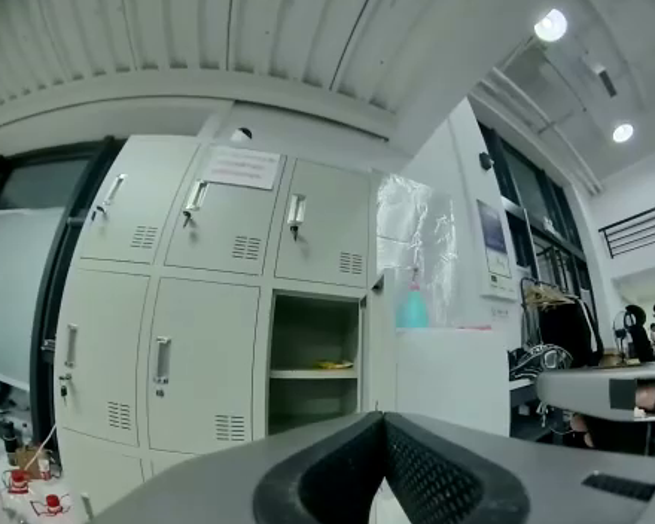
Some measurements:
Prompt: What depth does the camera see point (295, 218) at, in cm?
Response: Approximately 67.8 centimetres.

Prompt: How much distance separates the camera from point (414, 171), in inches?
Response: It's about 62.6 inches away.

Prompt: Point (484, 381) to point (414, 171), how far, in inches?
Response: approx 59.6 inches

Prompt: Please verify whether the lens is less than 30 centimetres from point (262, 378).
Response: no

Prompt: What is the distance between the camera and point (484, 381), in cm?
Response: Depth: 54.4 centimetres.

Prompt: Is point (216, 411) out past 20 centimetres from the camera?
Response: yes

